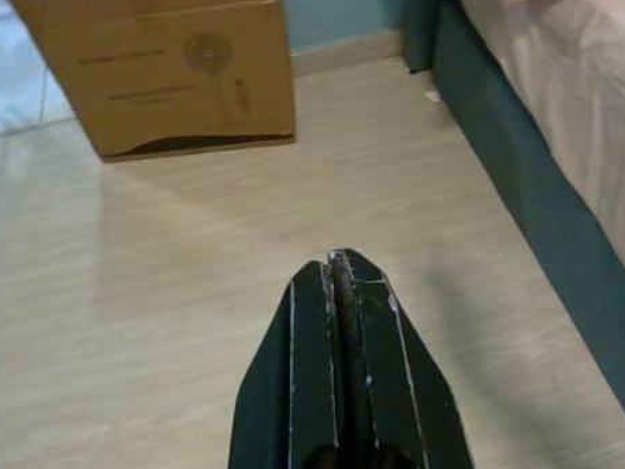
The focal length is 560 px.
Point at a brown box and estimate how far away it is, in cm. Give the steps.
Pixel: (157, 28)
Opposite edges: (41, 53), (284, 22)
Apparent size = sqrt((284 - 41)^2 + (53 - 22)^2) = 245 px
True size: about 41.1 cm
Depth = focal length * true size / apparent size = 560 * 41.1 / 245 = 93.9 cm
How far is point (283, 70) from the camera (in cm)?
99.6
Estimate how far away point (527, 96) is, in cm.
81.0
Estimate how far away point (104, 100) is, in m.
1.031
